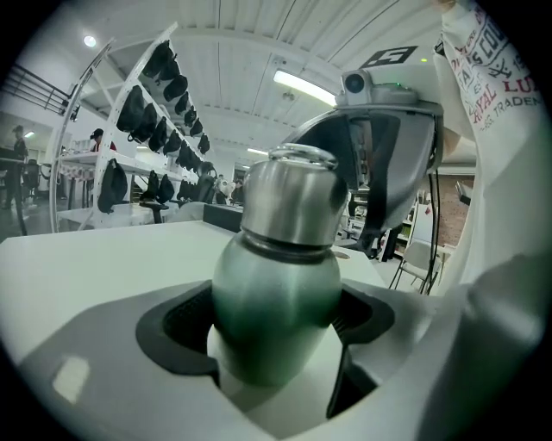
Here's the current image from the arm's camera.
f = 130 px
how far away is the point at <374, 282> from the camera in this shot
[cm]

Roughly 21.2 centimeters from the viewpoint.

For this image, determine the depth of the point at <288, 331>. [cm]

It's about 7.0 centimeters away.

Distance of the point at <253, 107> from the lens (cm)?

Roughly 240.2 centimeters.

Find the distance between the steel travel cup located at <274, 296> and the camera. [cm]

It's 7.2 centimeters away.

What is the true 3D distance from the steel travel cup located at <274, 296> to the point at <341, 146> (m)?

My estimate is 0.140 meters.

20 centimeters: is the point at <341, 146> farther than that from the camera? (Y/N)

N

